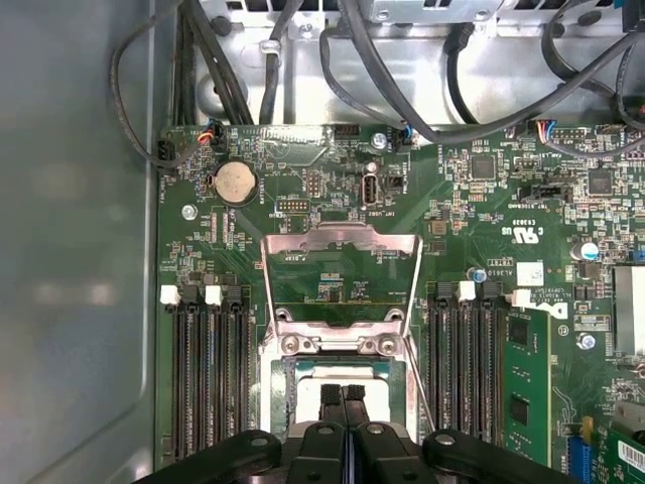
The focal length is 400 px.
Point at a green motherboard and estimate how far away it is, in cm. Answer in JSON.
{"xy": [525, 229], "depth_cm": 19.6}
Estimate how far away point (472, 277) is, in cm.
18.9
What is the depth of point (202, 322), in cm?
19.3
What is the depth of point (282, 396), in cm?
19.3
